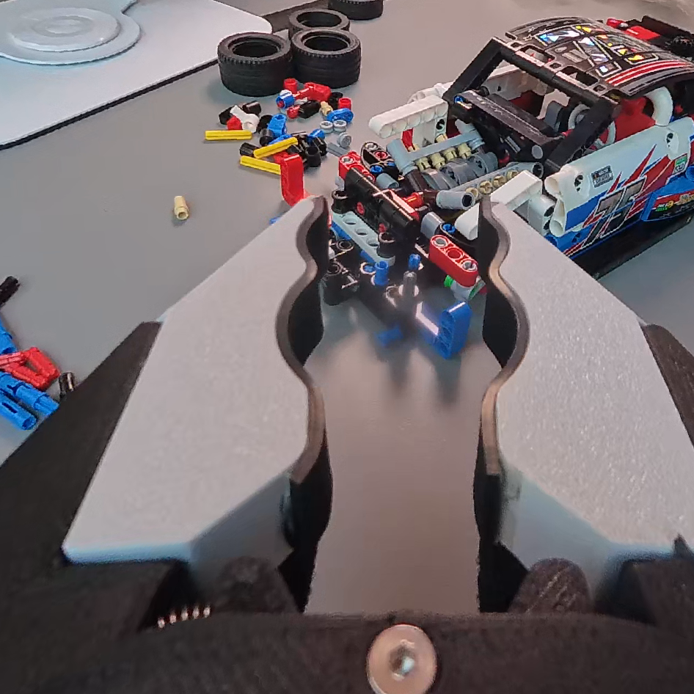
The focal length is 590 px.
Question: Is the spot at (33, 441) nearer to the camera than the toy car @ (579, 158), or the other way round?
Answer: spot at (33, 441)

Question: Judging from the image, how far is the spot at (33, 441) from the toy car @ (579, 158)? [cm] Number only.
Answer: 20.7

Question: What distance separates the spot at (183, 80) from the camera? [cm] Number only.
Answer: 34.8

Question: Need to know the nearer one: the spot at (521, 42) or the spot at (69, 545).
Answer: spot at (69, 545)

